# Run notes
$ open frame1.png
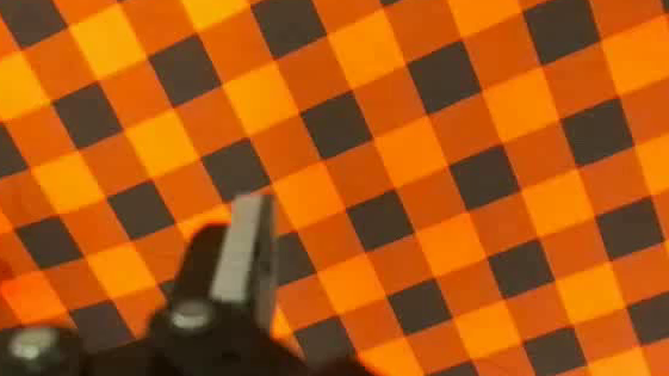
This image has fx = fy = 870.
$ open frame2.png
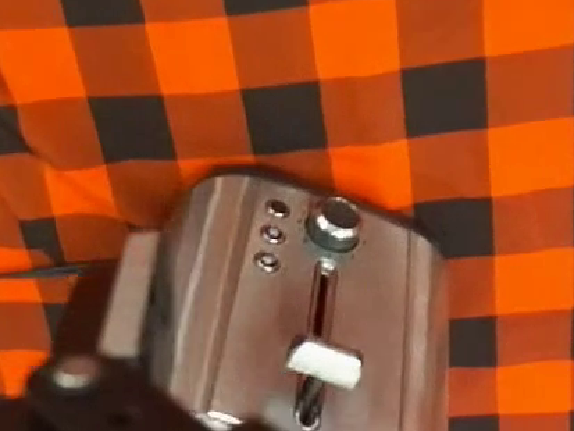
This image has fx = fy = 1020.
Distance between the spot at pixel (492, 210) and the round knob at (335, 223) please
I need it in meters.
0.091

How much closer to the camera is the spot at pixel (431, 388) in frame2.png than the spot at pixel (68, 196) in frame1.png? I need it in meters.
0.183

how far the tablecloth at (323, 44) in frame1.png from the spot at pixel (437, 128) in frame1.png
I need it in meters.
0.095

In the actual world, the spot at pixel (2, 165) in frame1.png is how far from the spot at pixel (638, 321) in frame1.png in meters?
0.476

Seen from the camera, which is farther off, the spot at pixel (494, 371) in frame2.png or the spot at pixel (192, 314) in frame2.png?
spot at pixel (494, 371) in frame2.png

